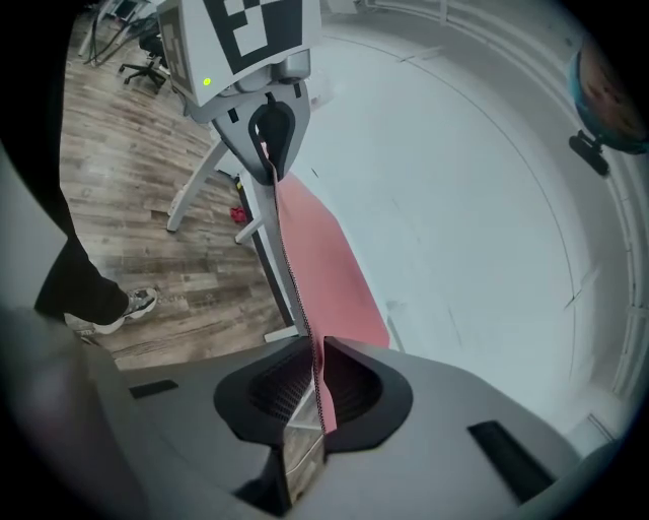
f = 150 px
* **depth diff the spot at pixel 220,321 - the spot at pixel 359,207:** -17.7 centimetres
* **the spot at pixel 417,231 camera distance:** 75.1 centimetres
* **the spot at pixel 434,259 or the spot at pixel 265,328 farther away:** The spot at pixel 265,328
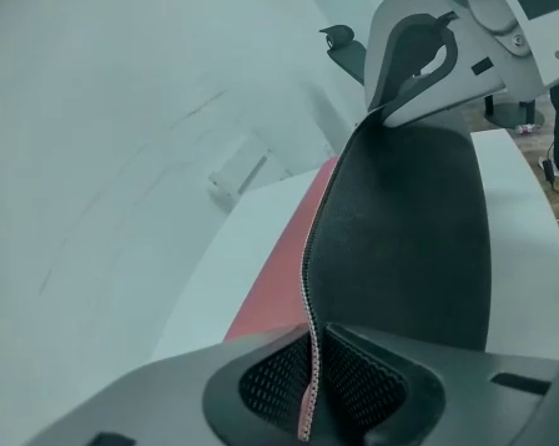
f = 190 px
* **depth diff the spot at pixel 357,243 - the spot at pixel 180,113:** -49.7 centimetres
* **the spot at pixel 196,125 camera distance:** 65.6 centimetres
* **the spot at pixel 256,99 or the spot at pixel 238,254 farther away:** The spot at pixel 256,99
